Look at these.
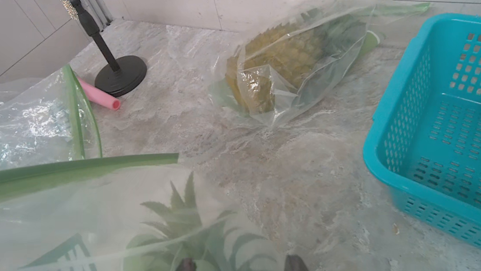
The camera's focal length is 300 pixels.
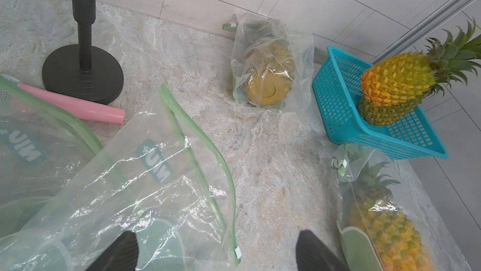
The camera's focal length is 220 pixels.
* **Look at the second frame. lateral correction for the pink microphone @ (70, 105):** left
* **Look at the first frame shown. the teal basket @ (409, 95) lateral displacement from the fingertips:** 20.2 centimeters to the right
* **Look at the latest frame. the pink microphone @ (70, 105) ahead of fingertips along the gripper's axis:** 20.9 centimeters
